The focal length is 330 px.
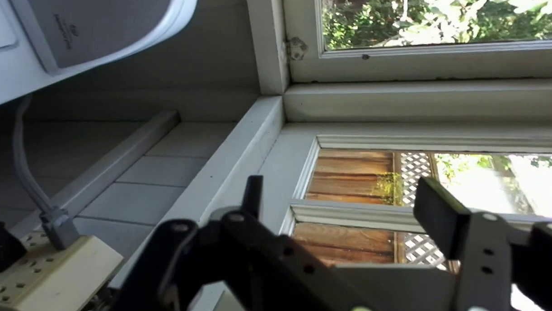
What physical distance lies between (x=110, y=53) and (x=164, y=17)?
6.8 centimetres

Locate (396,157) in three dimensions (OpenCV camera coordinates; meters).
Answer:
(0.187, 0.003, 0.515)

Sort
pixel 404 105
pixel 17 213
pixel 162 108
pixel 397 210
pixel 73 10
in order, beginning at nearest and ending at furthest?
pixel 73 10
pixel 397 210
pixel 17 213
pixel 404 105
pixel 162 108

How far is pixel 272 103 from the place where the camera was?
22.54 inches

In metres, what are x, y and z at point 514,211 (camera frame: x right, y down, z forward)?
(0.284, 0.066, 0.394)

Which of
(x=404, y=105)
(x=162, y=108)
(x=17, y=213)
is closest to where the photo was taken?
(x=17, y=213)

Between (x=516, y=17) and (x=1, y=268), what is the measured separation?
72.1 cm

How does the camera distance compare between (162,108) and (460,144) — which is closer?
(460,144)

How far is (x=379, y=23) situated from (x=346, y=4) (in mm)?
67

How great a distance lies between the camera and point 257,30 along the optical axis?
551 mm

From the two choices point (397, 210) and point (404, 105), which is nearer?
point (397, 210)

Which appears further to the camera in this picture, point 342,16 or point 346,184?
point 342,16

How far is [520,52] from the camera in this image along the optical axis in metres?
0.511

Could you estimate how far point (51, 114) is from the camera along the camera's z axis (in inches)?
31.48

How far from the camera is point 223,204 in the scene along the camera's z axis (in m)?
0.399

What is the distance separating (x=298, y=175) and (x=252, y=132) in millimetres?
94

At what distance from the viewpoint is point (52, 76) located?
1.177ft

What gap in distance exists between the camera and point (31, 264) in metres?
0.275

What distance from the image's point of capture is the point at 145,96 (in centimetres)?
69.4

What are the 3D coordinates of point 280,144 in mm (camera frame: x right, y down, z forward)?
(8, -18, 560)

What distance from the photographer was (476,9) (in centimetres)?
53.4

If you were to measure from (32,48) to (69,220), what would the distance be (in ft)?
0.596

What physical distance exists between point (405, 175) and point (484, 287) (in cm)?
42.2
